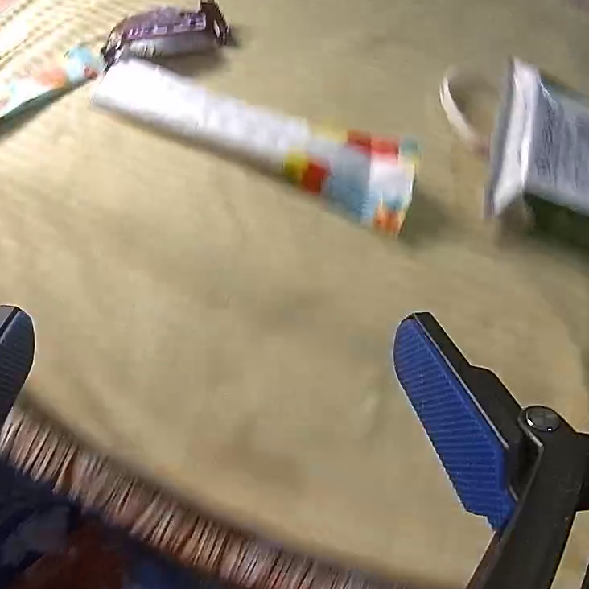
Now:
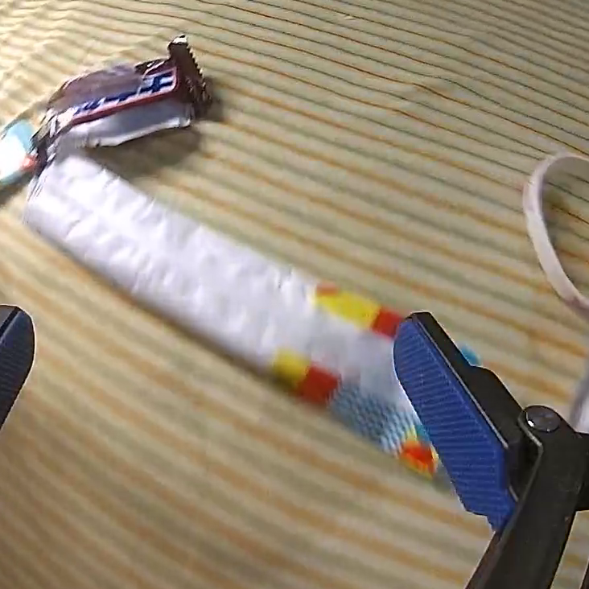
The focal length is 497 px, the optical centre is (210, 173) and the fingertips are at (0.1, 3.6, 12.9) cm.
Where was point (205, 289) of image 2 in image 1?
[237, 122]
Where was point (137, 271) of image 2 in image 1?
[187, 120]
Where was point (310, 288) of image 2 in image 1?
[305, 125]
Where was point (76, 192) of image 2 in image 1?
[138, 80]
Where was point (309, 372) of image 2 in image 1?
[309, 165]
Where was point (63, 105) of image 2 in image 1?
[125, 29]
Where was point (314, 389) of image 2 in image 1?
[313, 175]
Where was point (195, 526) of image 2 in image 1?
[233, 281]
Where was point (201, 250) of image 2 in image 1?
[232, 106]
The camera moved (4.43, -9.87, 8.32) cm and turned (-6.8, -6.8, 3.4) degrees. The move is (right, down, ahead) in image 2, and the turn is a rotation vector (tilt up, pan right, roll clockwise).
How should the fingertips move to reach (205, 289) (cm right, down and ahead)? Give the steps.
In image 1: (237, 122)
Lens distortion: small
Without the rotation = (237, 122) rotated by (6.8, 6.8, -3.4) degrees = (293, 57)
Parallax in y = 57 − 289 = -232 px
Pixels from centre = 57 − 173 = -116 px
Depth = (focal length × move down − pixels from centre × move ahead) / parallax = (497 × (-9.87) − (-116) × 8.32) / (-232) = (-4905.39 − (-965.12)) / (-232) = -3940.27 / (-232) = 17.0 cm
Right of the camera = (x − centre x) × depth / focal length = (205 − 210) × 17.0 / 497 = -0.2 cm
Down from the camera = (y − centre y) × depth / focal length = (289 − 173) × 17.0 / 497 = 4.0 cm
Offset = (right, down, depth) − fingertips = (-0.2, 4.0, 17.0) − (0.1, 3.6, 12.9) = (-0.3, 0.4, 4.1) cm
Would closing now pinch that exact spot? no
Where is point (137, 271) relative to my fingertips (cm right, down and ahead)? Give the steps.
In image 1: (187, 120)
Lens distortion: small
Without the rotation = (187, 120) rotated by (6.8, 6.8, -3.4) degrees = (241, 59)
Parallax in y = 59 − 271 = -212 px
Pixels from centre = 59 − 173 = -114 px
Depth = (focal length × move down − pixels from centre × move ahead) / parallax = (497 × (-9.87) − (-114) × 8.32) / (-212) = (-4905.39 − (-948.48)) / (-212) = -3956.91 / (-212) = 18.7 cm
Right of the camera = (x − centre x) × depth / focal length = (137 − 210) × 18.7 / 497 = -2.7 cm
Down from the camera = (y − centre y) × depth / focal length = (271 − 173) × 18.7 / 497 = 3.7 cm
Offset = (right, down, depth) − fingertips = (-2.7, 3.7, 18.7) − (0.1, 3.6, 12.9) = (-2.8, 0.1, 5.8) cm
Would closing now pinch that exact spot? no
